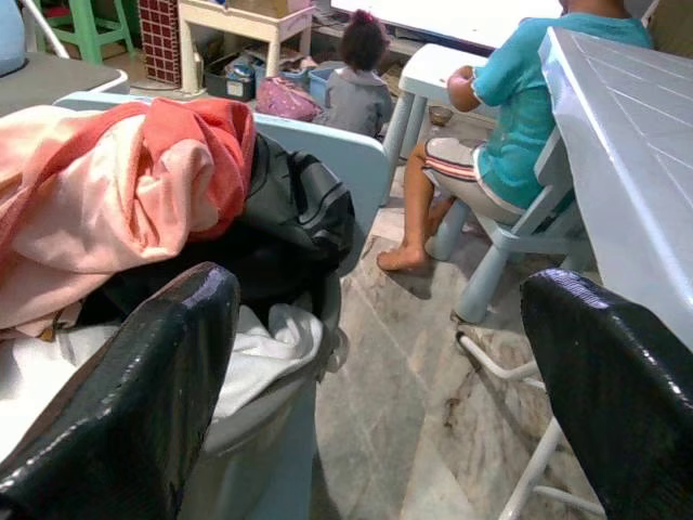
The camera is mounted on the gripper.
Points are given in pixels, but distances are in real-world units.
Q1. Point (596, 90) to point (67, 285), how far?
A1. About 442 millimeters.

Q2. is the camera less than 200 millimeters away from point (269, 247)
A2. No.

Q3. Estimate the distance that separates point (489, 358) and point (667, 141).
A3. Best guess: 707 millimeters.

